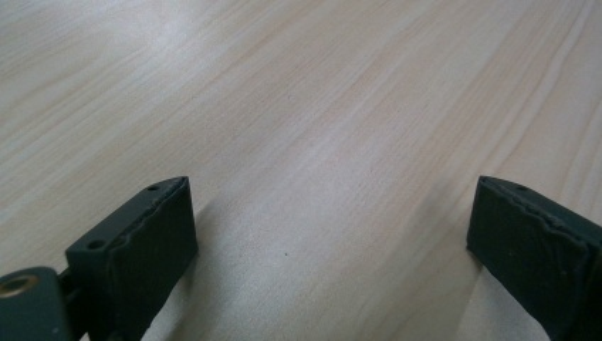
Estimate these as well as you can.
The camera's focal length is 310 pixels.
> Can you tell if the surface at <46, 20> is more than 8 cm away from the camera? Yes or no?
yes
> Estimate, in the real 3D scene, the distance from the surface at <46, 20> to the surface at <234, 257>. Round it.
approx. 16 cm
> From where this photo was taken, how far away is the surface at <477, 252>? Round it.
approx. 9 cm
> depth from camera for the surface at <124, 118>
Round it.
approx. 12 cm
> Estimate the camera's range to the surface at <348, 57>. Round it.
approx. 14 cm
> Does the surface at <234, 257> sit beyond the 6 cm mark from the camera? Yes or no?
yes
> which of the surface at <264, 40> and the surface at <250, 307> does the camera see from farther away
the surface at <264, 40>
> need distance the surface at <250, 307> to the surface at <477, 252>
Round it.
approx. 7 cm
